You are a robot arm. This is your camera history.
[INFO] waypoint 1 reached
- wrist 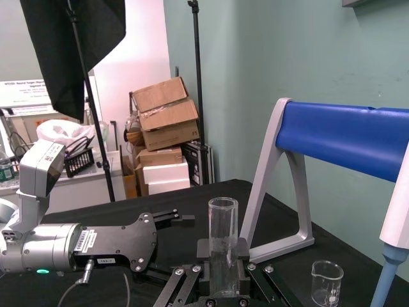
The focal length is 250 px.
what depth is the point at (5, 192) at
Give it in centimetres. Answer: 102.8
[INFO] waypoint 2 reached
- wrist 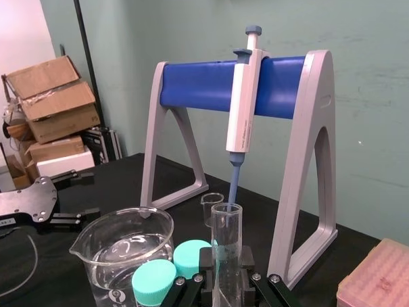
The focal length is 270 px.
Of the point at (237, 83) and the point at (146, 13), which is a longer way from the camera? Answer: point at (146, 13)
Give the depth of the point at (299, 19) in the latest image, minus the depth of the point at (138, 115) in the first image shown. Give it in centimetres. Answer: -117.3
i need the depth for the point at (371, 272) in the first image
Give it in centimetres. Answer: 40.0
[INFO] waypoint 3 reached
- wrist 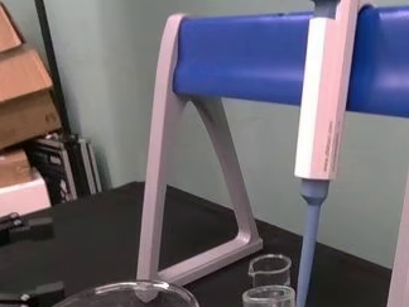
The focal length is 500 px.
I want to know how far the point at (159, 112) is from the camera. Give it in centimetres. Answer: 48.8
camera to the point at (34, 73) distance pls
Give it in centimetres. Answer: 182.4
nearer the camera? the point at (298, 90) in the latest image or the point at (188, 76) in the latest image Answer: point at (298, 90) in the latest image
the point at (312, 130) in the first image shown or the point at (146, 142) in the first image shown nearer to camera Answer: point at (312, 130) in the first image shown
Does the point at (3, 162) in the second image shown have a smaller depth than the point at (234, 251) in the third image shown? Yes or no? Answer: no
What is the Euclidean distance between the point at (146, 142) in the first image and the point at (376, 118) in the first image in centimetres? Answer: 167.0
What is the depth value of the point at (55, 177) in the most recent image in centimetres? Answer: 185.8
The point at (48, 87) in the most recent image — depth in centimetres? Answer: 183.8
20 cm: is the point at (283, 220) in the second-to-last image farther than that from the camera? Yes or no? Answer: yes
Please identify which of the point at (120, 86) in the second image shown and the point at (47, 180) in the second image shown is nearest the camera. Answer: point at (47, 180) in the second image shown
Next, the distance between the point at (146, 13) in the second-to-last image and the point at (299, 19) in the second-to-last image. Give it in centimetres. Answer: 73.7
